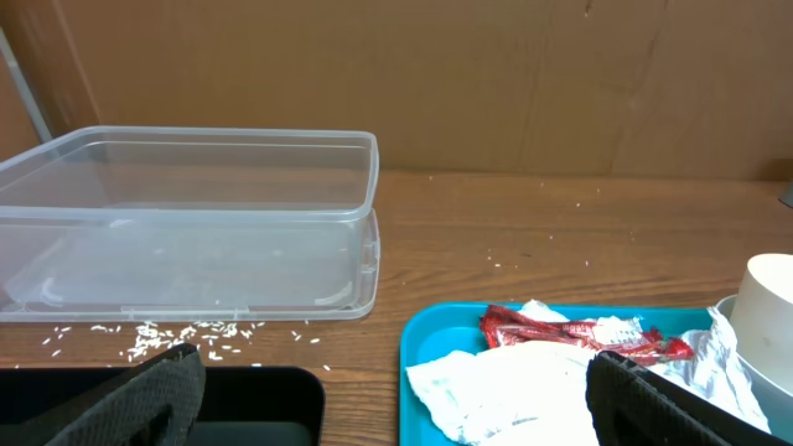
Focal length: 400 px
To slide the white cup away from the centre of the photo, which side of it should I push, right or left? left
If this photo were rotated 180 degrees, would the white cup end up left of centre? yes
